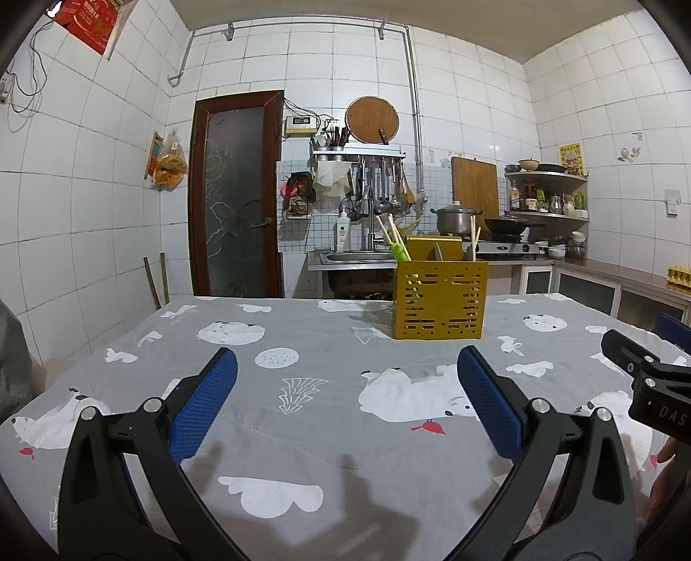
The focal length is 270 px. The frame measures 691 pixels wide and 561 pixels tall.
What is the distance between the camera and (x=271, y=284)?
170.7 cm

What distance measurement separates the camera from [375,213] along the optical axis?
163.1cm

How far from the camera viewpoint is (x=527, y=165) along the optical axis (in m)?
1.561

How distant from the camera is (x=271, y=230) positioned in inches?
64.80

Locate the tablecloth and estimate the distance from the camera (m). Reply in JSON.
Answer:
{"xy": [302, 432], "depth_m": 0.212}

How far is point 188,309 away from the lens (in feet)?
1.686

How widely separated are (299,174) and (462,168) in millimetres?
1159

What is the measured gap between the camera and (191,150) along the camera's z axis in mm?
1457

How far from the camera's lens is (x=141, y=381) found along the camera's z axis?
0.246 m

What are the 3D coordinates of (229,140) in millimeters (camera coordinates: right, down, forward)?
(-781, -904, 1506)

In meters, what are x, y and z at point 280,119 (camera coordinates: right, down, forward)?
(-0.428, -1.024, 1.511)

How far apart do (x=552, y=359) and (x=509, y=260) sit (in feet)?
3.871

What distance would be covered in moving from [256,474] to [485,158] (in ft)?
7.373

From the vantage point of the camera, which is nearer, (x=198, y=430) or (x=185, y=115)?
(x=198, y=430)

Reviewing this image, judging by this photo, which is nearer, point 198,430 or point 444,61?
point 198,430

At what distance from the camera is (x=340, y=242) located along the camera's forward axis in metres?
1.660

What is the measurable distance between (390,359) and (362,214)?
136.9 cm

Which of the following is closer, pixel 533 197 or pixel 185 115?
pixel 185 115
